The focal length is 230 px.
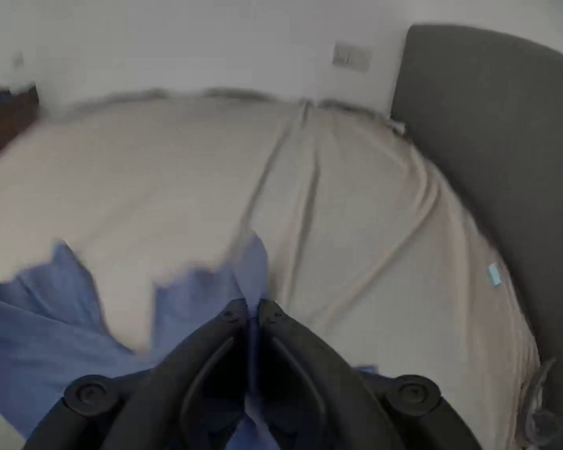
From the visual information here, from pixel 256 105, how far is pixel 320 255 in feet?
2.490

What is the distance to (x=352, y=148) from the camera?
2.135ft

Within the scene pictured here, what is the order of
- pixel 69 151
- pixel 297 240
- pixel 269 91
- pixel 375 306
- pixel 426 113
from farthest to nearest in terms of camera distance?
pixel 269 91, pixel 426 113, pixel 69 151, pixel 297 240, pixel 375 306

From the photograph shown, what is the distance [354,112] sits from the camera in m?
0.986

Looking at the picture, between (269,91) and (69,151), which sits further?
(269,91)

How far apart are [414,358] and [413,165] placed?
23.43 inches

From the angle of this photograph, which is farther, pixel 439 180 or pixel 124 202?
pixel 439 180

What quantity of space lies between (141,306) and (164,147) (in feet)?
1.468

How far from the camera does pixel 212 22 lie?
68.7 centimetres

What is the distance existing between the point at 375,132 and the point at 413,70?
0.351m

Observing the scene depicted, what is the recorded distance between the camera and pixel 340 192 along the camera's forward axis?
1.547ft

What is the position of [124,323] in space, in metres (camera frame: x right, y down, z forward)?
(-0.196, 0.133, 0.224)

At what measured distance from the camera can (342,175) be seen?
0.525 m

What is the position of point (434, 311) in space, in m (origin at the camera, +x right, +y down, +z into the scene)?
(0.247, 0.139, 0.296)

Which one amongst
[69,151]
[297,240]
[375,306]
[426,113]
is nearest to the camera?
[375,306]

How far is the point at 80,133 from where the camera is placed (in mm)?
565

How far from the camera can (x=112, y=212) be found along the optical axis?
0.345 meters

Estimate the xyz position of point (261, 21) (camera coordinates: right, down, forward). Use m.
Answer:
(-0.055, -0.877, 0.704)

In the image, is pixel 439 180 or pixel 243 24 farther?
pixel 243 24

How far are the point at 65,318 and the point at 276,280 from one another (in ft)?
1.012

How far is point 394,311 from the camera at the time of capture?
0.965ft

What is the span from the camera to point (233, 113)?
0.751 metres

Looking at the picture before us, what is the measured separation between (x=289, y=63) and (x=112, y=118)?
2.684 ft
